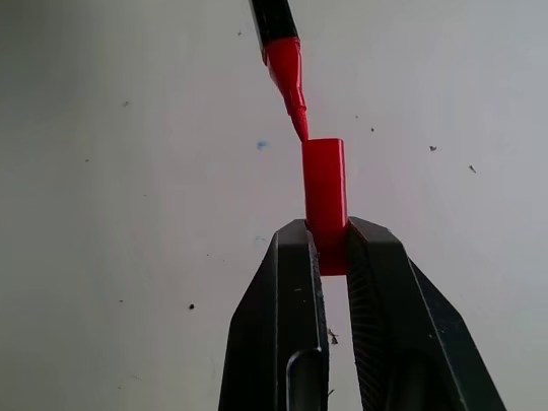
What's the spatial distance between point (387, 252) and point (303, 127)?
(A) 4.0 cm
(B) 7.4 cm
(A) 4.0 cm

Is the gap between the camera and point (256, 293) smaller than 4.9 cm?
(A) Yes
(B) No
(B) No

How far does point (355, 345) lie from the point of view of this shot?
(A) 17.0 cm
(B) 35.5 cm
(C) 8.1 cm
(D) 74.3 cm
(C) 8.1 cm

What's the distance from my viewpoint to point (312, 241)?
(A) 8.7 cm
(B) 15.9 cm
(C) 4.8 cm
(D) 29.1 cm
(A) 8.7 cm

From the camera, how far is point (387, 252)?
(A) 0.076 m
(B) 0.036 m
(A) 0.076 m

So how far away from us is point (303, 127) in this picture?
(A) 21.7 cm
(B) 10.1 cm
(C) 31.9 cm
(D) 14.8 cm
(B) 10.1 cm

